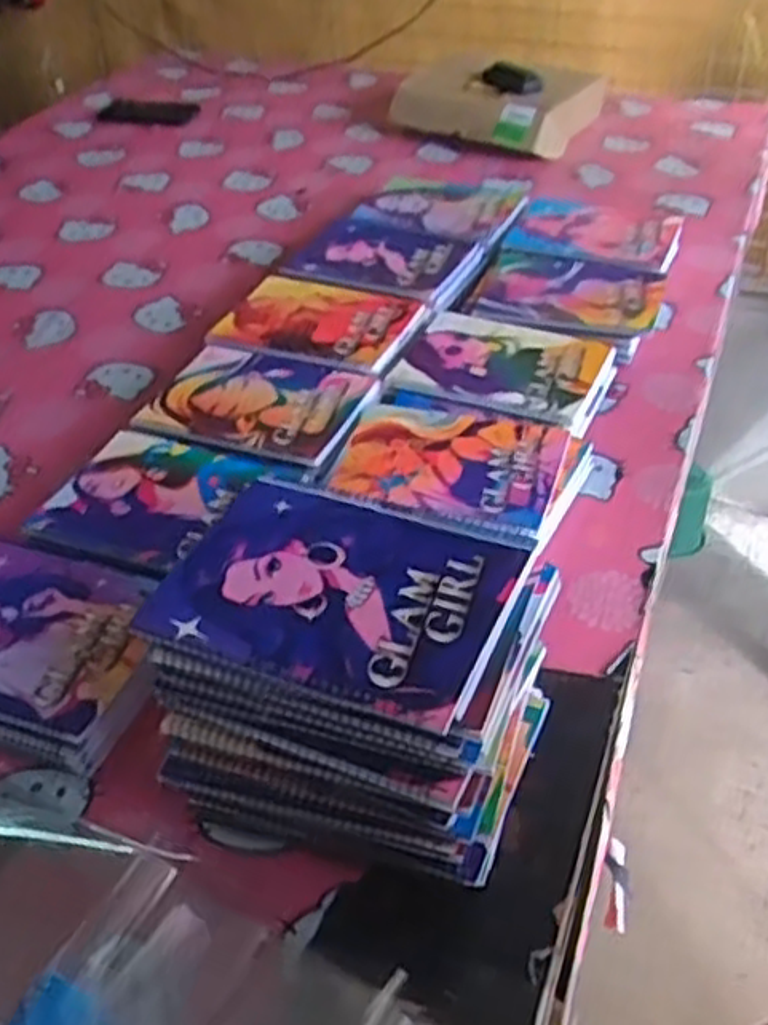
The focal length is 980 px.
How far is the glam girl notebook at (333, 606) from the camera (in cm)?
58.7
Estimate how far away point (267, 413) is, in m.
0.957
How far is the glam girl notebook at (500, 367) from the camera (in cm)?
100.5
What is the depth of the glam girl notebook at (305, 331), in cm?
107.5
